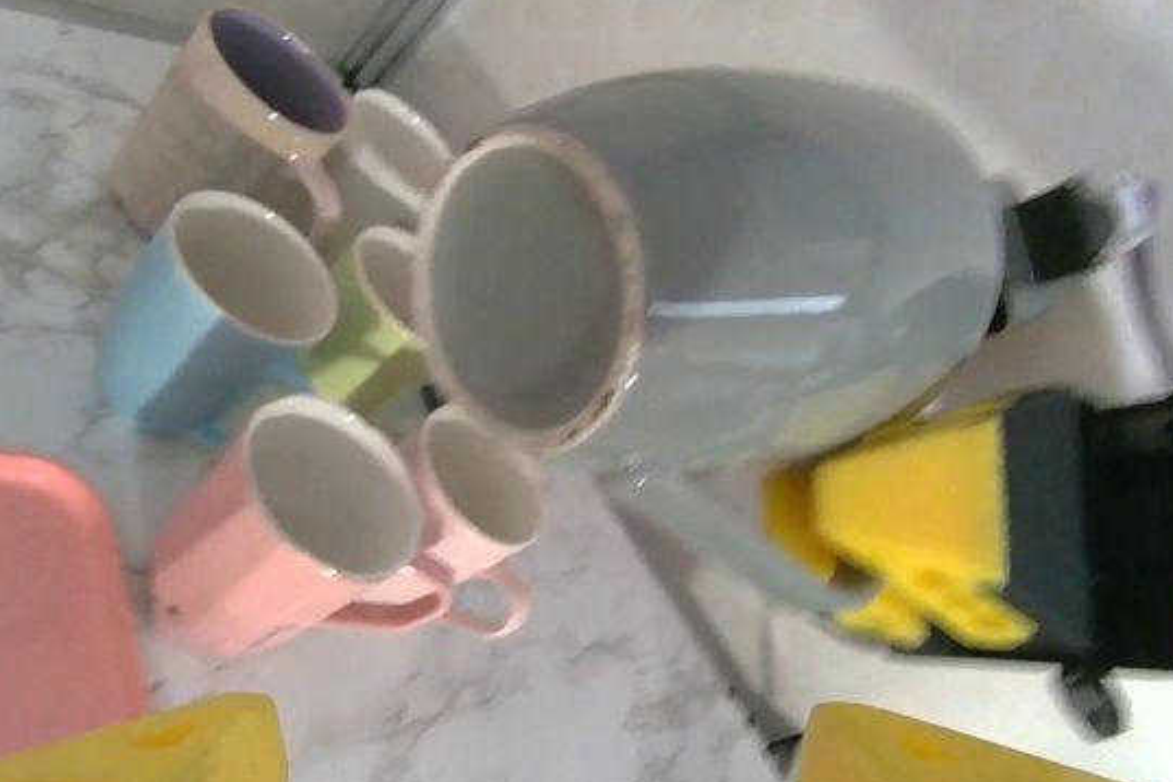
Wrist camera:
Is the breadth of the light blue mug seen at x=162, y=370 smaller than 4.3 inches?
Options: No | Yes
Yes
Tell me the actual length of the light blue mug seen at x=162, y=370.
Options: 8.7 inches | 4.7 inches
4.7 inches
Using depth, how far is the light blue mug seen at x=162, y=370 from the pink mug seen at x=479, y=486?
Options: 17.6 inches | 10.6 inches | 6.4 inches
6.4 inches
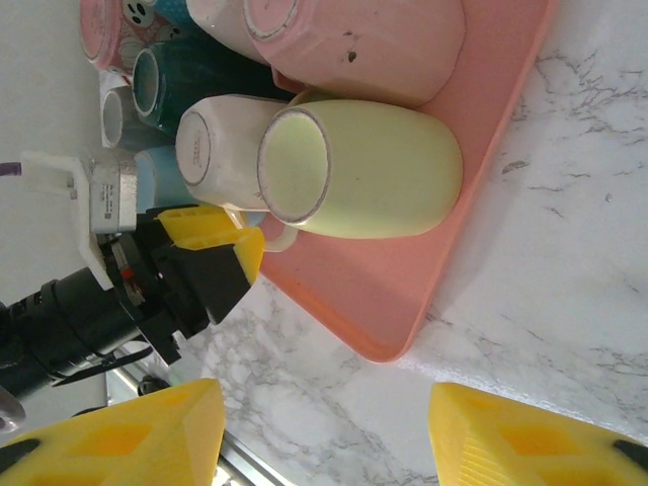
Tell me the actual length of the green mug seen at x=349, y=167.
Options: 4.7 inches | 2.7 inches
4.7 inches
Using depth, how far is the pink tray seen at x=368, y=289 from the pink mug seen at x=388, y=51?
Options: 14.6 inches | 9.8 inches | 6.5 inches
6.5 inches
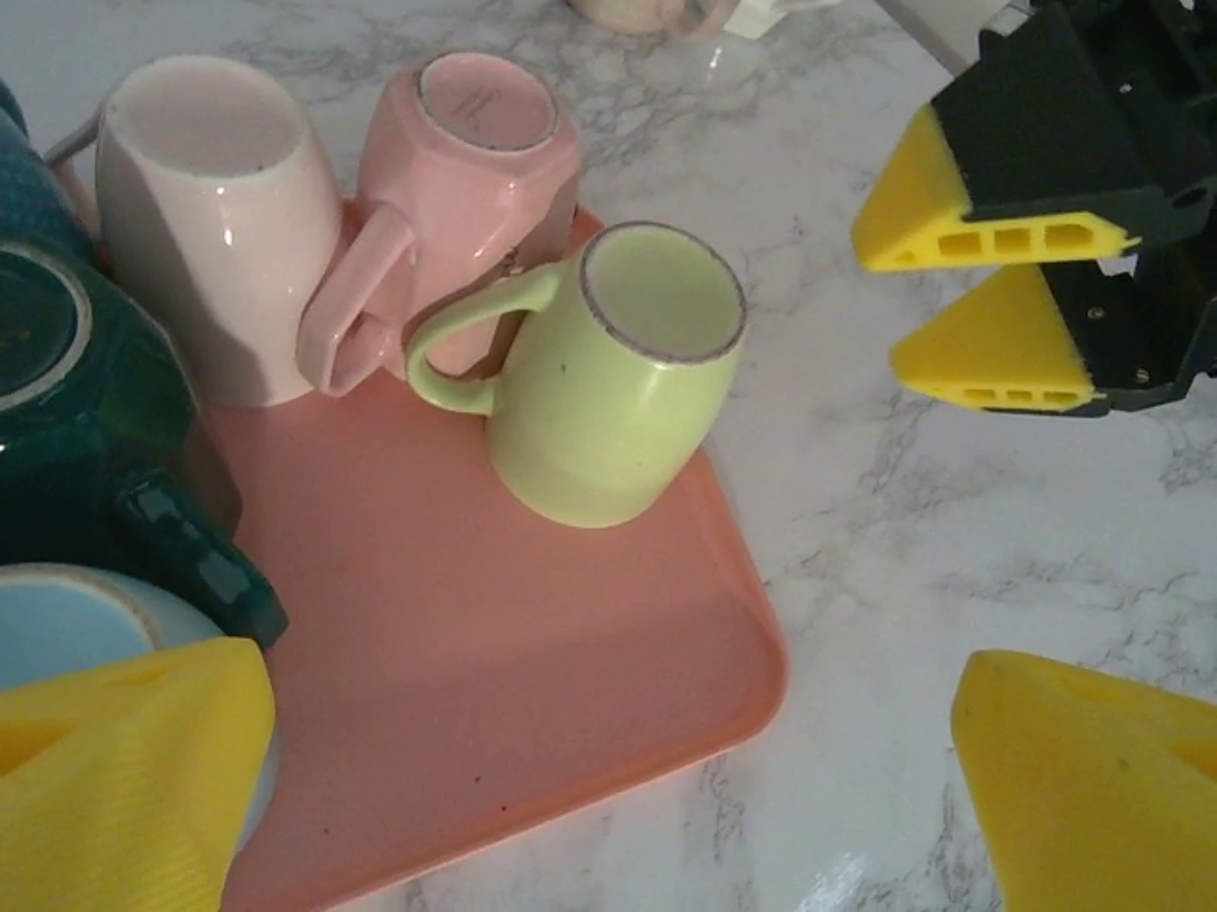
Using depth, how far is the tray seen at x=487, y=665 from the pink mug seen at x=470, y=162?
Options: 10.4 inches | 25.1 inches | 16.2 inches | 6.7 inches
6.7 inches
